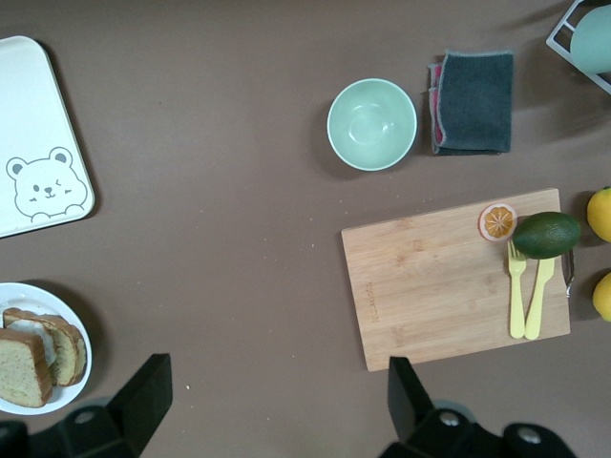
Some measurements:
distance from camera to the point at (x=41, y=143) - 54.9 centimeters.
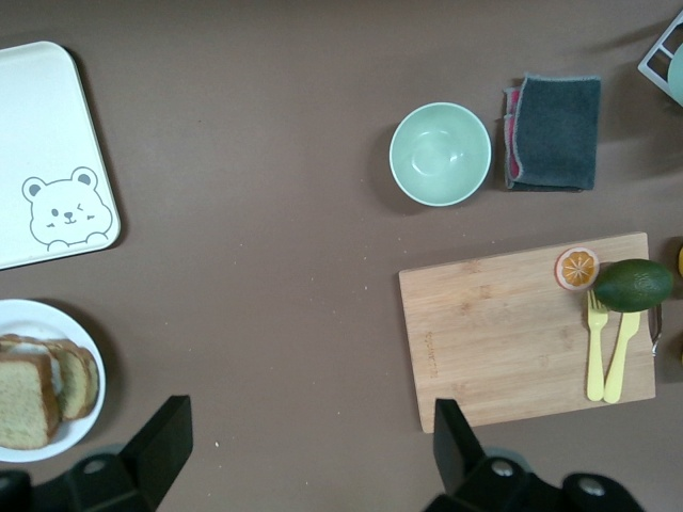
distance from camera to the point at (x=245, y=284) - 56.9 centimeters.
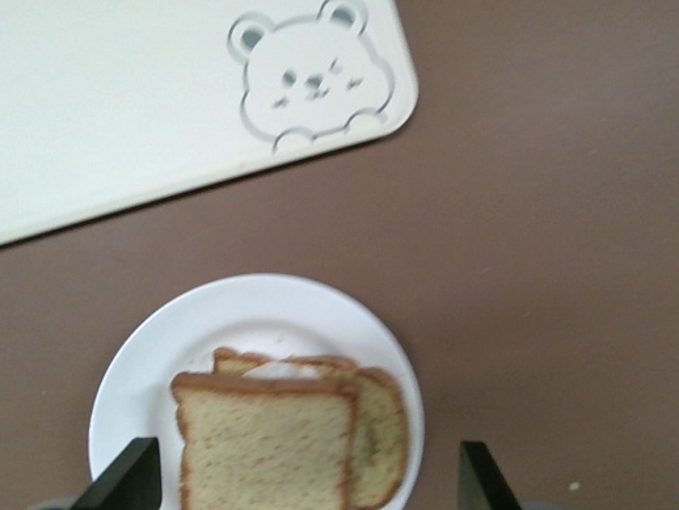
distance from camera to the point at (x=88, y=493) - 11.7 centimeters.
